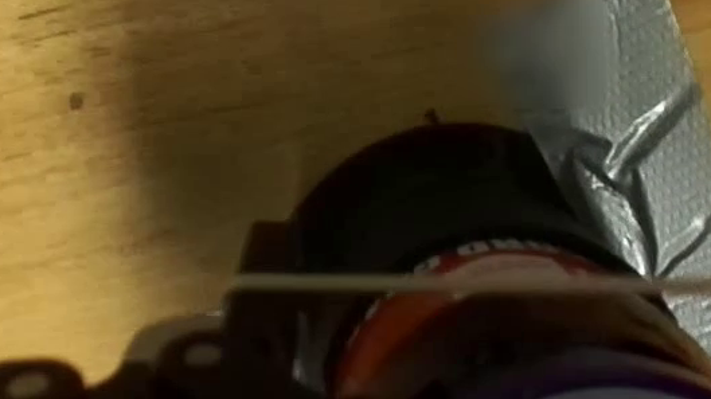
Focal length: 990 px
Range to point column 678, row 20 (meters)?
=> 0.253
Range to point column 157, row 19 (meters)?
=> 0.250
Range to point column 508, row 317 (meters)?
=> 0.161
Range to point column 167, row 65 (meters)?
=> 0.253
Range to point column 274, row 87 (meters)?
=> 0.255
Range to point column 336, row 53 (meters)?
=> 0.253
